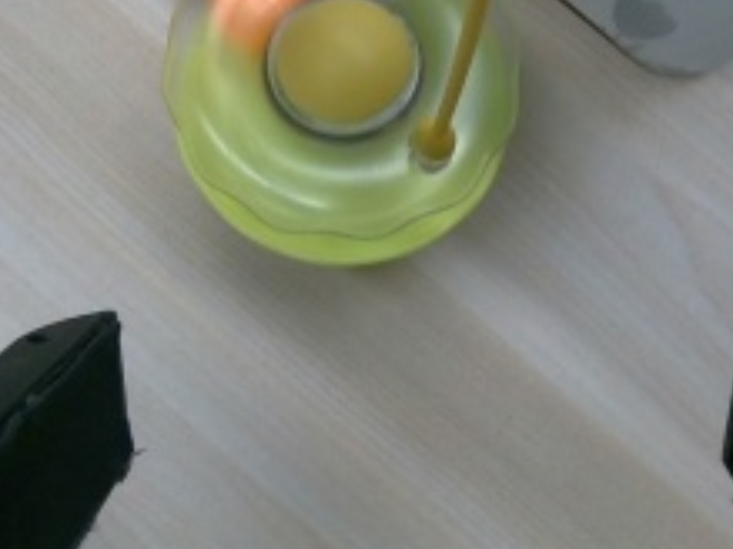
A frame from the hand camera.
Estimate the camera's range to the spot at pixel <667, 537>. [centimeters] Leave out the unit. 21.7
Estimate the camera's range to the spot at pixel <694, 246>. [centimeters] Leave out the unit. 22.7
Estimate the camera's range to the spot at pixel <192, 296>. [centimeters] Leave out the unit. 21.8
